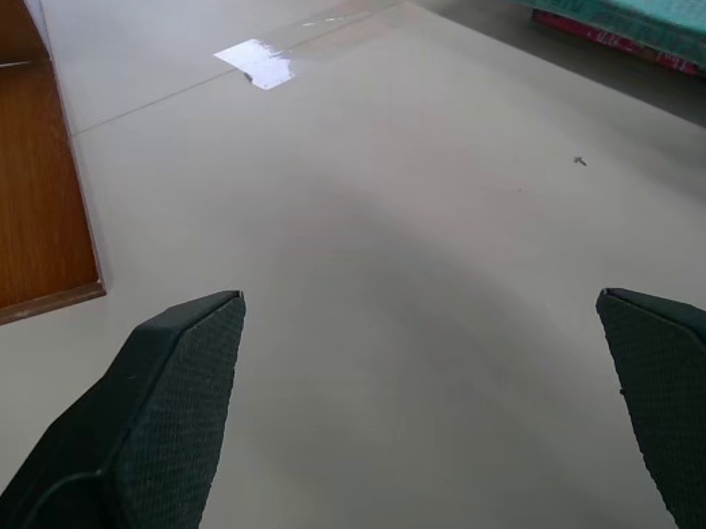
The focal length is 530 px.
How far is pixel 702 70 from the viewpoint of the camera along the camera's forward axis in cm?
32.6

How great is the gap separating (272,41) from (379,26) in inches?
2.94

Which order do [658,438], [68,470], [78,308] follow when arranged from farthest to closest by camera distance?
[78,308]
[658,438]
[68,470]

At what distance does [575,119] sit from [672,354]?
10.26 inches

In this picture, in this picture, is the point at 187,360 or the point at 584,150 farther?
the point at 584,150

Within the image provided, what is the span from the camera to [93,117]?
0.280m

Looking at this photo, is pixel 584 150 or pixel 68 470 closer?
pixel 68 470

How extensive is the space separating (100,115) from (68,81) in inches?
1.81

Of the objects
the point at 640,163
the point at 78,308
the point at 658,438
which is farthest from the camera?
the point at 640,163

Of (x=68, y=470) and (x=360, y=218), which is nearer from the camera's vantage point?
(x=68, y=470)

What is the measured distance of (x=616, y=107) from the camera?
0.316 metres

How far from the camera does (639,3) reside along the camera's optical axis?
31.5 centimetres

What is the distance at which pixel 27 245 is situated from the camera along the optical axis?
0.215m

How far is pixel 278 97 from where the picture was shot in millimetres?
299

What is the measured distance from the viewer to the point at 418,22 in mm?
369

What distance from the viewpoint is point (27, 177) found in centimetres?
24.2

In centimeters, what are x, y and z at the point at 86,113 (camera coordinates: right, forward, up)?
(-13.9, 28.2, 7.9)

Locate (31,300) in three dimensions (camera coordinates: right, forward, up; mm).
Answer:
(-118, 198, -13)

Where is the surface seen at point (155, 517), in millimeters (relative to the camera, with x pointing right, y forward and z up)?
(-24, 64, -31)

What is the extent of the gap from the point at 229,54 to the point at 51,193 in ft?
0.479

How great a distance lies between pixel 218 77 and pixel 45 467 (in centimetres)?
28.9

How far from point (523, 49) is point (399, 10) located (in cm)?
9.3

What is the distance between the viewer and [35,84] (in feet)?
0.951
